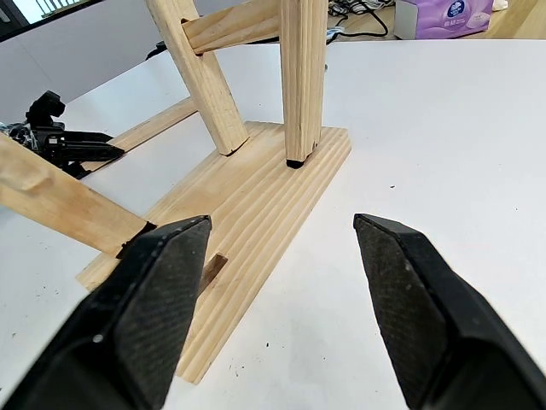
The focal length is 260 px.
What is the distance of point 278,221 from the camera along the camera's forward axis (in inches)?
8.23

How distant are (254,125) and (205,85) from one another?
8.6cm

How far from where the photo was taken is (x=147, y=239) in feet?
0.230

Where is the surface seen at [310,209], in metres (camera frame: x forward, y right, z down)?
(0.223, 0.028, -0.004)

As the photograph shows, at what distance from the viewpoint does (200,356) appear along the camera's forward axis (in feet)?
0.521

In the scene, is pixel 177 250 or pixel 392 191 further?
pixel 392 191

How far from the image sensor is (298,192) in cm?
22.6

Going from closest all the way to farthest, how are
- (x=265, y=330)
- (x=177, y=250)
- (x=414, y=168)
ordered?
(x=177, y=250)
(x=265, y=330)
(x=414, y=168)

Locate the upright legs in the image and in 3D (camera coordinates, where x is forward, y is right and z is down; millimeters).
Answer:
(303,77), at (191, 19, -101)

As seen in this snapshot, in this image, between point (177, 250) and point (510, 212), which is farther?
point (510, 212)

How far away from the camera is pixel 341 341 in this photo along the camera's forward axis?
0.146m

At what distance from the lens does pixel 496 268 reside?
0.506 feet

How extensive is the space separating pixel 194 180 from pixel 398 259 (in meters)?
0.248

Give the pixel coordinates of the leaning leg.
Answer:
[60, 201]

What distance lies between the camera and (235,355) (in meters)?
0.157

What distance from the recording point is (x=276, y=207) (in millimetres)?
219

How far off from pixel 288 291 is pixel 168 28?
23.6 cm

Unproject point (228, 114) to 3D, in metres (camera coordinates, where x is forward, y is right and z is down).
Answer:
(0.273, -0.052, -0.105)

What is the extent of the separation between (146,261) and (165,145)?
14.82 inches
